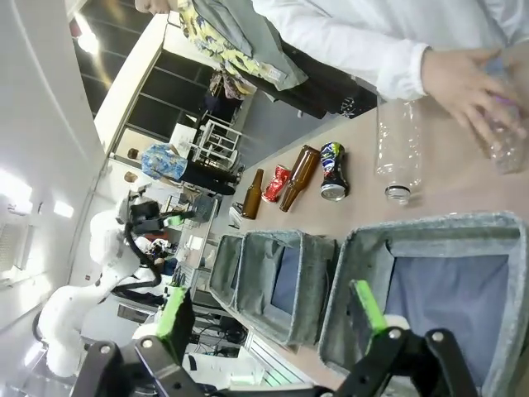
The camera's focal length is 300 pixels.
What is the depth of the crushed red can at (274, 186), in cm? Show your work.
Actual span ~ 12.2 cm
Edges: (267, 201), (285, 167)
Apparent span = sqrt((285 - 267)**2 + (201 - 167)**2) = 38 px
Distance from the camera = focal length * actual span / apparent span = 300 * 12.2 / 38 = 96.3 cm
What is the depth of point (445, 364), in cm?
7.3
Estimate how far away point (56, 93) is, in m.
2.326
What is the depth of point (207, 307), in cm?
246.4
